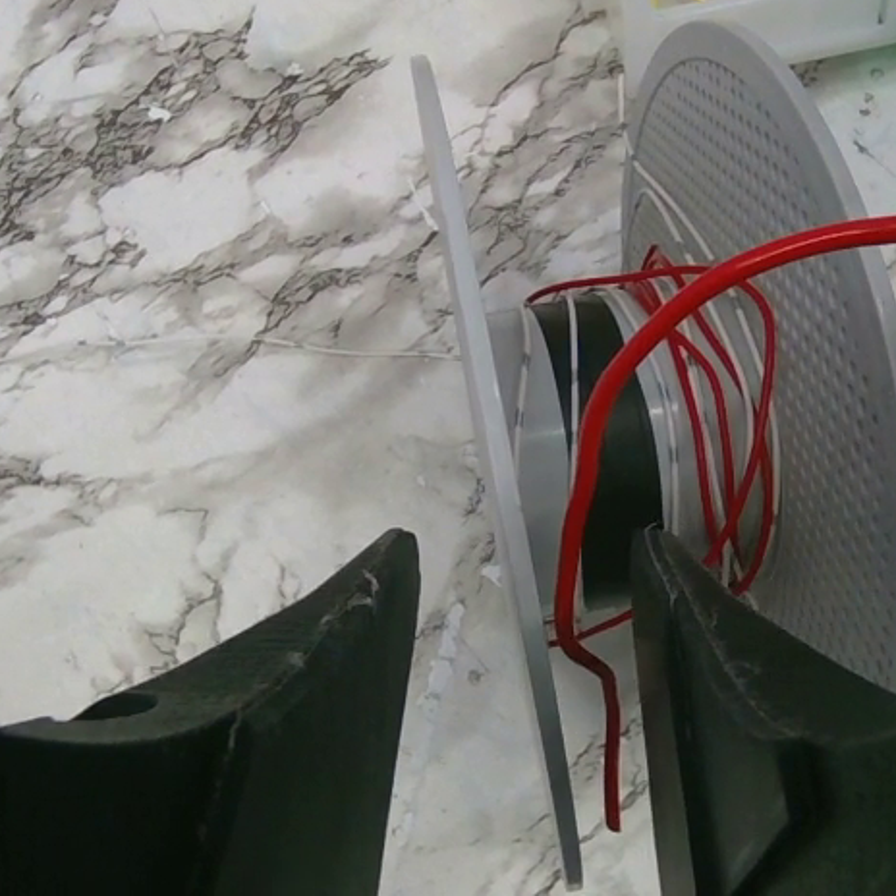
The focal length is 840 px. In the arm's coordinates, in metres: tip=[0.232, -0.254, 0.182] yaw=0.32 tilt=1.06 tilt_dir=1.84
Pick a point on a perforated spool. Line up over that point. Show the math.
Perforated spool: at (734, 151)
Spot straight below the gripper: (505, 576)
Offset right in the image: about 0.040 m
Offset up in the image: about 0.080 m
Image right, in the arm's axes = (cos(yaw), sin(yaw)) = (cos(0.32), sin(0.32)) = (0.949, 0.315)
Image up, in the arm's axes = (-sin(yaw), cos(yaw)) = (-0.315, 0.949)
Move = offset right * image right + offset up * image up = 0.040 * (0.949, 0.315) + 0.080 * (-0.315, 0.949) = (0.013, 0.089) m
New position = tip + move = (0.232, -0.254) + (0.013, 0.089) = (0.245, -0.165) m
Distance to move = sqrt(0.013^2 + 0.089^2) = 0.090 m
Lined up to begin with (within 0.02 m)? 0.090 >= 0.02, so no
